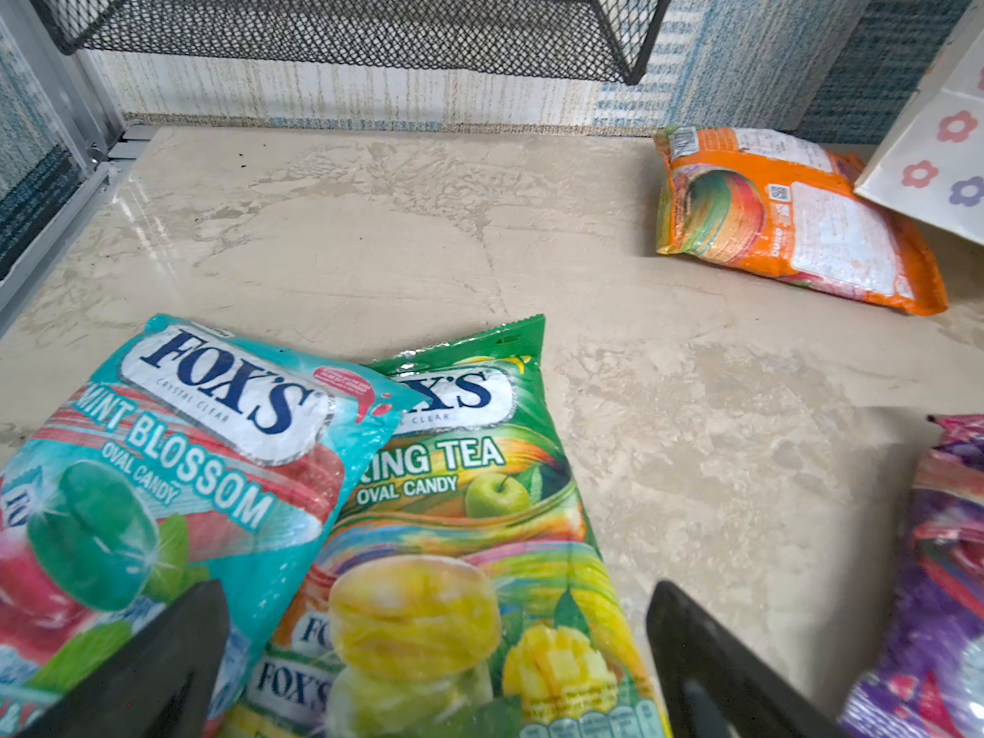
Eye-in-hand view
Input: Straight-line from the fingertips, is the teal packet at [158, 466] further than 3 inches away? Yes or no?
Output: Yes
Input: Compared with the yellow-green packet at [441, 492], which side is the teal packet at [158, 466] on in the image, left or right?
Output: Left
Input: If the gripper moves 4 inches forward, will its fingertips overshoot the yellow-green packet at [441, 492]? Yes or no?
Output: Yes
